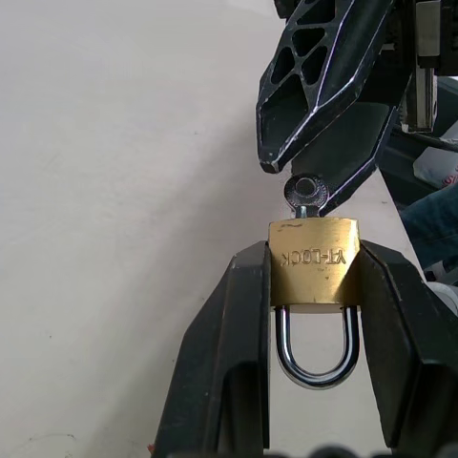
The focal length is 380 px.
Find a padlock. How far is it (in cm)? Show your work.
Location: (313, 250)
Opposite edges: (313, 217), (316, 388)
Size in the image = √((316 − 313)² + (388 − 217)²) = 171 px
Actual size ≈ 4.0 cm
Distance from the camera = focal length × actual size / size in the image = 380 × 4.0 / 171 = 8.9 cm
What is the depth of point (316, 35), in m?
0.10
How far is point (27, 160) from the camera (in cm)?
22.7
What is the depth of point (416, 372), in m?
0.06
